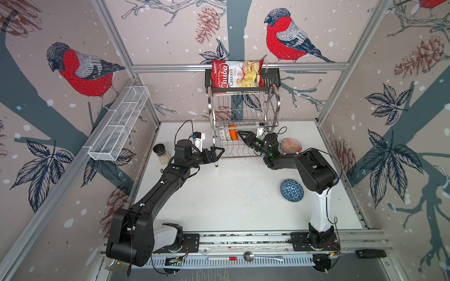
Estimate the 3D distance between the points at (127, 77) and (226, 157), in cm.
72.4
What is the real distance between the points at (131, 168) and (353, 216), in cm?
118.8
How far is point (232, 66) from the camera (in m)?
0.888
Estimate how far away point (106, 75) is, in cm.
80.6
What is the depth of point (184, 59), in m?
0.941
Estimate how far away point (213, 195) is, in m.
0.881
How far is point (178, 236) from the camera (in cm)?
65.5
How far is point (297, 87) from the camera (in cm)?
110.9
